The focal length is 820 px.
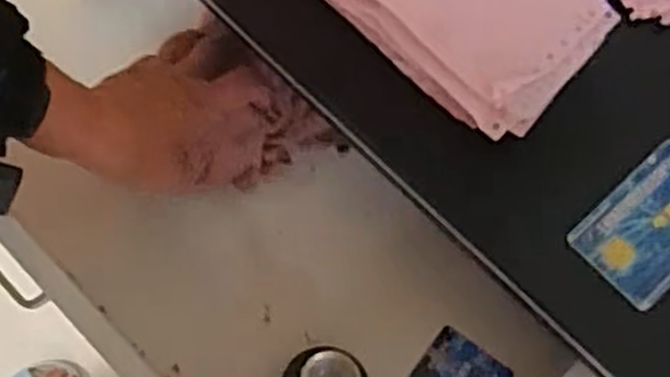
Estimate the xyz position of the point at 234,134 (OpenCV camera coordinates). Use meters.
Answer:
(-0.068, -0.036, 0.547)

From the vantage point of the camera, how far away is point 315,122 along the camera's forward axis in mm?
562

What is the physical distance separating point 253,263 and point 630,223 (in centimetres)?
23.9

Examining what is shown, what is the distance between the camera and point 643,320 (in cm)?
52.6

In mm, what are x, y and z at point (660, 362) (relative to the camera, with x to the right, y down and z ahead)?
(197, 107, 517)

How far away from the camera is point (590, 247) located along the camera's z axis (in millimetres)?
453

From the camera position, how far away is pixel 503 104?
449 mm

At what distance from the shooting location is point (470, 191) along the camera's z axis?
0.576m

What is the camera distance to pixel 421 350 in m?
0.544

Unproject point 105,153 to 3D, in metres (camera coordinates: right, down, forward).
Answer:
(-0.131, -0.020, 0.459)

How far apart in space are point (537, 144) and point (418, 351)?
158 millimetres

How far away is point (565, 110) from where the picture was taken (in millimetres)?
550

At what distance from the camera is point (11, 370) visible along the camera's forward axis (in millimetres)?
1235

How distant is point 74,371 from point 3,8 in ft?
3.163

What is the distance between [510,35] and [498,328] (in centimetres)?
19.5

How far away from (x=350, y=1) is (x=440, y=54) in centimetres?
5.8

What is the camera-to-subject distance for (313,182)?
1.902 feet
